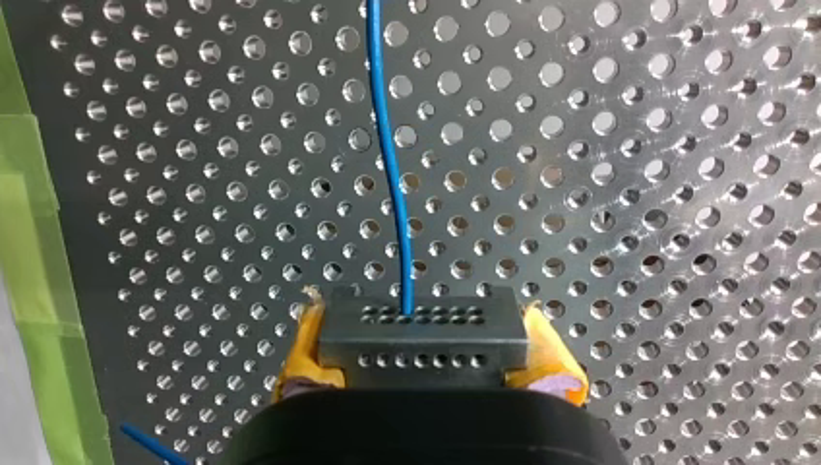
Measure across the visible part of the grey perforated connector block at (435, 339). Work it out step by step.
True size ≈ 3.9 cm
Edges: (320, 339), (525, 339)
Apparent size = 525 − 320 = 205 px
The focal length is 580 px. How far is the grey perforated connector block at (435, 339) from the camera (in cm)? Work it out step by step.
Distance = focal length × true size / apparent size = 580 × 3.9 / 205 = 11.0 cm
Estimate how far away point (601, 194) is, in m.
0.240
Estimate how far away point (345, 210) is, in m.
0.262
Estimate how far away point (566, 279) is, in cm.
25.5
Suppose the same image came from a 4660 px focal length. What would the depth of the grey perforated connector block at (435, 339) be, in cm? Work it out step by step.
Distance = focal length × true size / apparent size = 4660 × 3.9 / 205 = 88.7 cm
